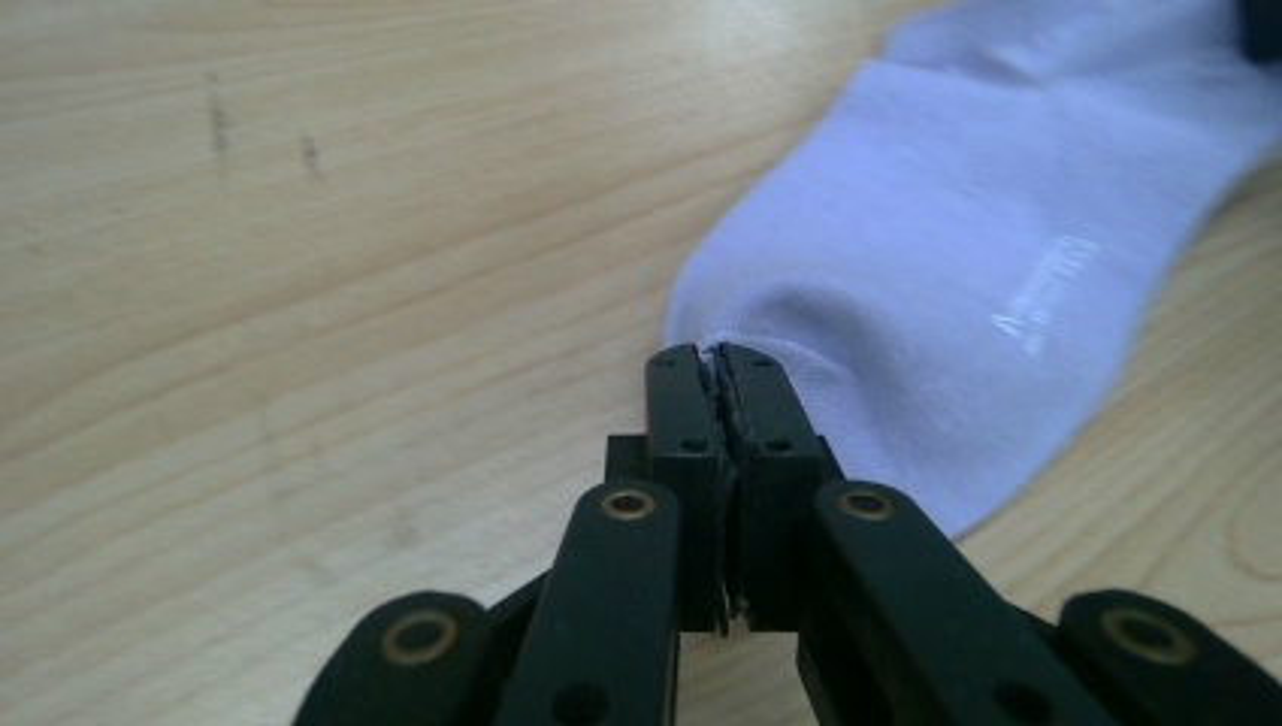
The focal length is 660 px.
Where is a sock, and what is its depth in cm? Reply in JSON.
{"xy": [935, 264], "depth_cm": 13.6}
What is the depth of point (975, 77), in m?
0.174
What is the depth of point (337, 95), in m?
0.174
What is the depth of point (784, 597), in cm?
7.8
